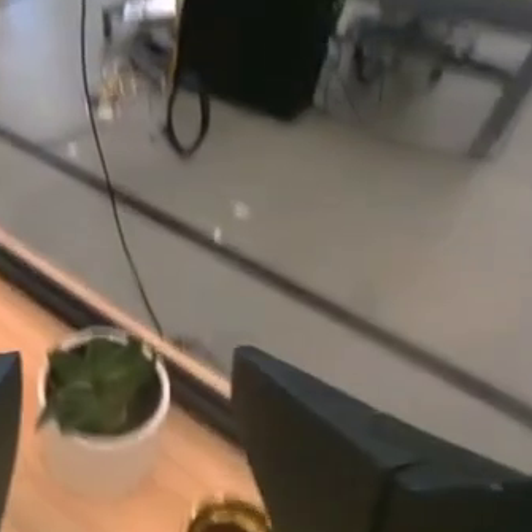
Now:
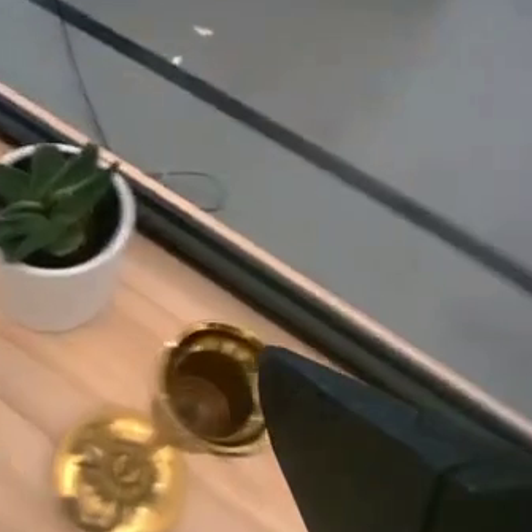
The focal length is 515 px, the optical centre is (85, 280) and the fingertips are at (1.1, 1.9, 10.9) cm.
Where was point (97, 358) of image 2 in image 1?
[138, 525]
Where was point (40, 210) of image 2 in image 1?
[92, 390]
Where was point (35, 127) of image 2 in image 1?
[89, 313]
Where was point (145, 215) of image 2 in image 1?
[181, 392]
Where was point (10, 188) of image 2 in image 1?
[68, 370]
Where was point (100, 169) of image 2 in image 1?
[144, 358]
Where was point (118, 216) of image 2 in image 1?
[158, 398]
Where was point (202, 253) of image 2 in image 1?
[227, 423]
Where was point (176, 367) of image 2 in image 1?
out of view
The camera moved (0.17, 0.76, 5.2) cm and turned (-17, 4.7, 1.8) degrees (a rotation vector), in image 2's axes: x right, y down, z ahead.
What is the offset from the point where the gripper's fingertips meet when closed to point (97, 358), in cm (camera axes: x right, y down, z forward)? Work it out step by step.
Match in image 1: (138, 525)
Lens distortion: small
Corrected for the turn = (138, 525) rotated by (17, -4.7, -1.8) degrees = (97, 355)
Parallax in y = 355 - 358 = -3 px, too small to triangulate
Estimated depth ~ 28.9 cm
Right of the camera = (x - centre x) * depth / focal length = (97 - 85) * 28.9 / 515 = 0.7 cm
Down from the camera = (y - centre y) * depth / focal length = (358 - 280) * 28.9 / 515 = 4.4 cm
Offset = (right, down, depth) - fingertips = (0.7, 4.4, 28.9) - (1.1, 1.9, 10.9) = (-0.4, 2.5, 18.0) cm
Between the fingers? no
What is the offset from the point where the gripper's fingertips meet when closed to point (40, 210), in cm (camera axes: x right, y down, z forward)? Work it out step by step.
Match in image 1: (92, 390)
Lens distortion: small
Corrected for the turn = (92, 390) rotated by (17, -4.7, -1.8) degrees = (51, 236)
Parallax in y = 236 - 210 = 26 px
Pixels from centre = 236 - 280 = -44 px
Depth = (focal length * move down - pixels from centre * move ahead) / parallax = (515 * 0.76 - (-44) * 5.2) / 26 = (391.4 - (-228.8)) / 26 = 620.2 / 26 = 23.9 cm
Right of the camera = (x - centre x) * depth / focal length = (40 - 85) * 23.9 / 515 = -2.1 cm
Down from the camera = (y - centre y) * depth / focal length = (210 - 280) * 23.9 / 515 = -3.2 cm
Offset = (right, down, depth) - fingertips = (-2.1, -3.2, 23.9) - (1.1, 1.9, 10.9) = (-3.2, -5.1, 13.0) cm
Between the fingers? no
